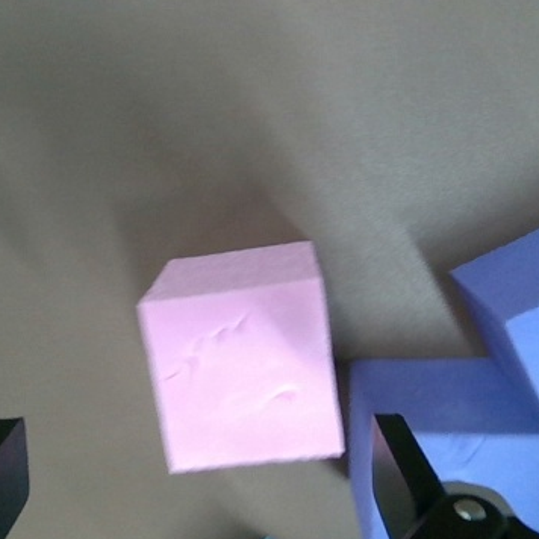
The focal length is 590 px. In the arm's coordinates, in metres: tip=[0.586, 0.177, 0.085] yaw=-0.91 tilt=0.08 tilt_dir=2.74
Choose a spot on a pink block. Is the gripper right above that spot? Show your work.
Pink block: at (232, 323)
Going straight down, the gripper lands at: (211, 380)
Offset right in the image ≈ 0.008 m
Offset up in the image ≈ 0.019 m
Image right, in the arm's axes = (cos(yaw), sin(yaw)) = (cos(-0.91), sin(-0.91)) = (0.614, -0.790)
Image up, in the arm's axes = (-sin(yaw), cos(yaw)) = (0.790, 0.614)
Move = offset right × image right + offset up × image up = 0.008 × (0.614, -0.790) + 0.019 × (0.790, 0.614) = (0.020, 0.005) m
Target = tip + move = (0.586, 0.177) + (0.020, 0.005) = (0.606, 0.182) m
Distance to move = √(0.020² + 0.005²) = 0.021 m
Lined up (within 0.02 m)? 0.021 ≥ 0.02, so no
